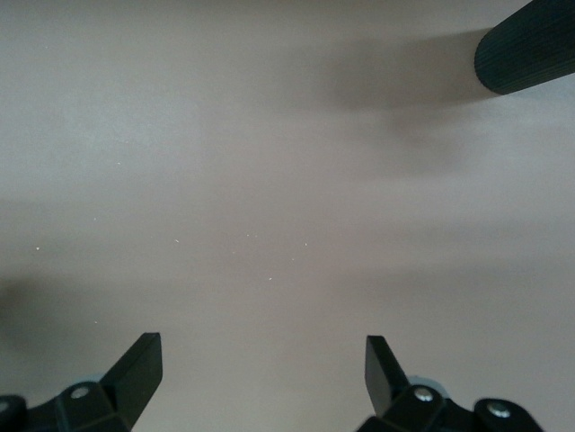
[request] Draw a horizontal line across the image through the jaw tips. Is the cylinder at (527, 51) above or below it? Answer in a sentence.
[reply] In the image, the cylinder at (527, 51) is above the jaw tips.
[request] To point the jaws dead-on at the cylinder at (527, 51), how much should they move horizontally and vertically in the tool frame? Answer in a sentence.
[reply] The planar move that aligns the end effector with the cylinder at (527, 51) is 0.272 m to the right and 0.214 m up.
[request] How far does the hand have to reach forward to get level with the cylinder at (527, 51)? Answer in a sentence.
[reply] The axial distance from the jaws to the cylinder at (527, 51) is 0.234 m.
